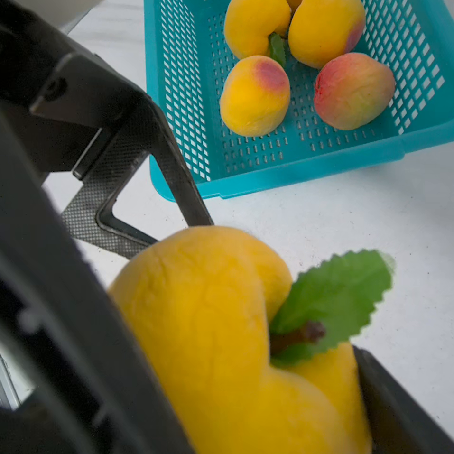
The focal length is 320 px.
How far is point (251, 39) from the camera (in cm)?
36.0
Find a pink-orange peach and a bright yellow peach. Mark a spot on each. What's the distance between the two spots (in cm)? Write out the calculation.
Pink-orange peach: at (356, 82), depth ≈ 29.0 cm
Bright yellow peach: at (257, 86), depth ≈ 31.9 cm
Gap in the image plane ≈ 8.6 cm
Depth gap = 31.9 - 29.0 = 2.9 cm
Distance = √(gap in the image plane² + depth gap²) = √(8.6² + 2.9²) = 9.1 cm
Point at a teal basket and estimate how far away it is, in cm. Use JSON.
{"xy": [438, 106], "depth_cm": 25.7}
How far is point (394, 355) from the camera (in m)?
0.275
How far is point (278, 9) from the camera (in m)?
0.354
